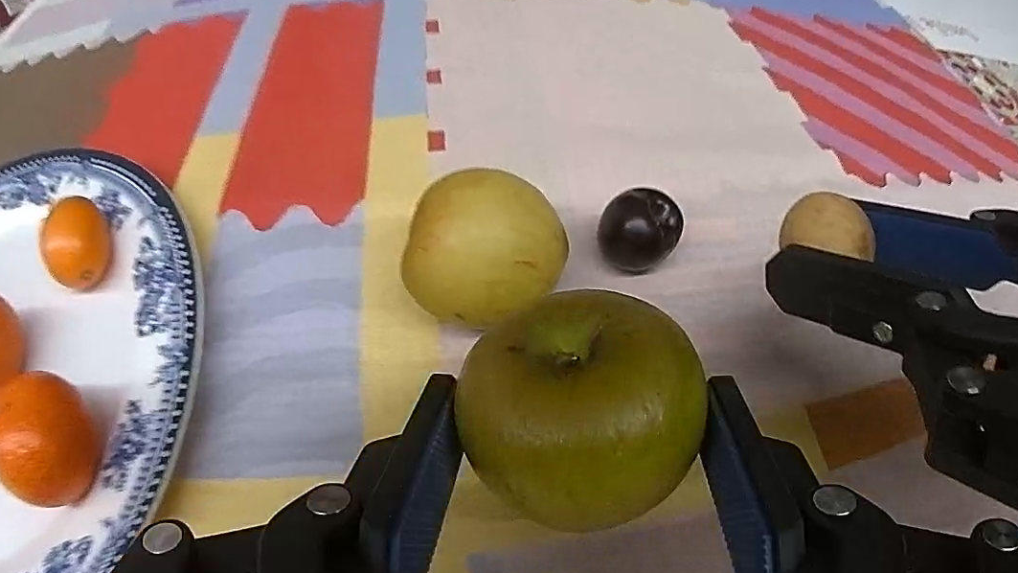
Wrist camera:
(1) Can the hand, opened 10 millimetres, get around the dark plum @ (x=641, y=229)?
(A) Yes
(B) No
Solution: B
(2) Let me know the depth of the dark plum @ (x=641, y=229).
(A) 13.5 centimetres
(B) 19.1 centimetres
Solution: B
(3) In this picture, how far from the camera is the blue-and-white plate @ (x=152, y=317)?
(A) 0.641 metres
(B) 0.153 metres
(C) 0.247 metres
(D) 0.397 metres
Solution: B
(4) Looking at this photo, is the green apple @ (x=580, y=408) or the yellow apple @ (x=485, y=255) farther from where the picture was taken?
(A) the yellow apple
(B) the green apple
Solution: A
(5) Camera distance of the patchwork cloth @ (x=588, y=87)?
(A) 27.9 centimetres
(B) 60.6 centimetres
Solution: A
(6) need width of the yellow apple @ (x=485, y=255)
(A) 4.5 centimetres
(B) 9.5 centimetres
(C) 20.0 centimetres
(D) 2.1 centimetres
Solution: A
